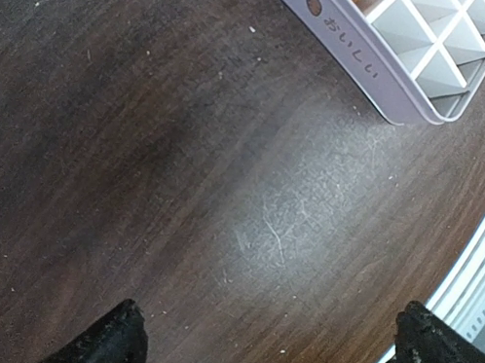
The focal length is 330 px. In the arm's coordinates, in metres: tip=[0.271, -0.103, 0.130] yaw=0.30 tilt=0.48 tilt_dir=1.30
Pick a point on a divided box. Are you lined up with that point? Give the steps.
Divided box: pixel (420, 41)
Where the gripper would land: (221, 228)
Gap right in the picture ~ 0.131 m
Gap up in the picture ~ 0.128 m
Picture right, in the arm's axes = (cos(yaw), sin(yaw)) = (cos(0.30), sin(0.30)) = (0.955, 0.296)
Picture up, in the arm's axes = (-sin(yaw), cos(yaw)) = (-0.296, 0.955)
Move = gap right * picture right + gap up * picture up = 0.131 * (0.955, 0.296) + 0.128 * (-0.296, 0.955) = (0.087, 0.161) m
New position = tip + move = (0.271, -0.103) + (0.087, 0.161) = (0.358, 0.058) m
Distance to move = sqrt(0.087**2 + 0.161**2) = 0.183 m
Lined up (within 0.02 m)? 0.183 >= 0.02, so no
